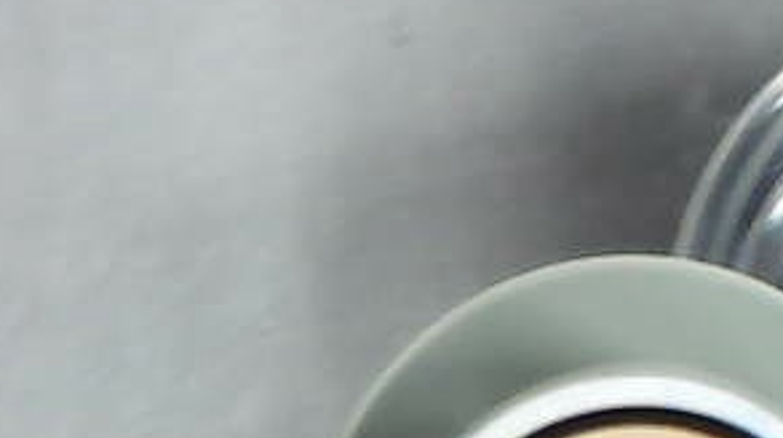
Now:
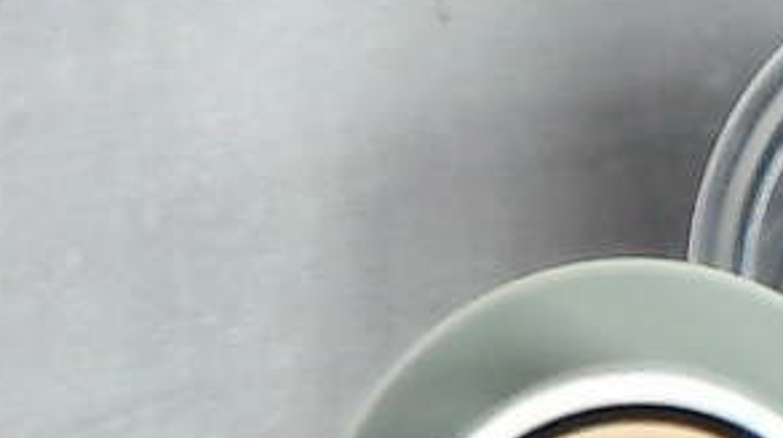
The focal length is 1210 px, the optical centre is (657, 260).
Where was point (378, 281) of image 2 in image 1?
[338, 330]
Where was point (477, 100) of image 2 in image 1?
[438, 130]
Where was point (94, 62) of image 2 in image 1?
[27, 100]
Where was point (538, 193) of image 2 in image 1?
[506, 230]
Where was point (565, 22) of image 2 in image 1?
[529, 44]
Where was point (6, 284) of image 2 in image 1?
out of view
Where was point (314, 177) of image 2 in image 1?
[266, 219]
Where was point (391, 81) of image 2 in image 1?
[346, 112]
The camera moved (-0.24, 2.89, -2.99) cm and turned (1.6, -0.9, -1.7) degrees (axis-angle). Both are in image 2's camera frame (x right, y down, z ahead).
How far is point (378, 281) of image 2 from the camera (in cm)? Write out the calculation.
Match in image 1: (338, 330)
Lens distortion: small
Corrected for the turn = (338, 330) rotated by (-1.6, 0.9, 1.7) degrees = (355, 354)
Disparity in y = 354 - 281 = 73 px
Pixels from centre = 354 - 260 = 94 px
Depth = (focal length × move down - pixels from centre × move ahead) / disparity = (1210 × 2.89 - 94 × (-2.99)) / 73 = (3496.9 - (-281.06)) / 73 = 3777.96 / 73 = 51.8 cm
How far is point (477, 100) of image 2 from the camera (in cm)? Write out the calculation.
Match in image 1: (438, 130)
Lens distortion: small
Corrected for the turn = (438, 130) rotated by (-1.6, 0.9, 1.7) degrees = (462, 158)
Disparity in y = 158 - 100 = 58 px
Pixels from centre = 158 - 260 = -102 px
Depth = (focal length × move down - pixels from centre × move ahead) / disparity = (1210 × 2.89 - (-102) × (-2.99)) / 58 = (3496.9 - 304.98) / 58 = 3191.92 / 58 = 55.0 cm
